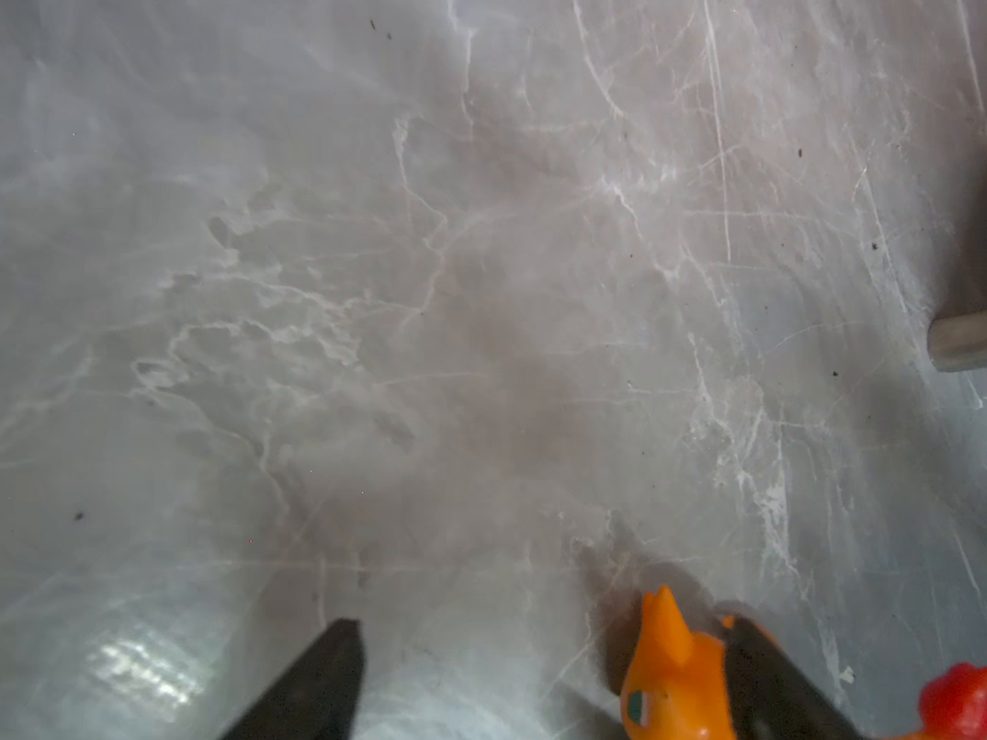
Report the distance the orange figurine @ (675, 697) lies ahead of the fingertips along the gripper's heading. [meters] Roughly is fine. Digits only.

0.01

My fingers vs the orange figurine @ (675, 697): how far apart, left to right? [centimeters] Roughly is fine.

right by 3

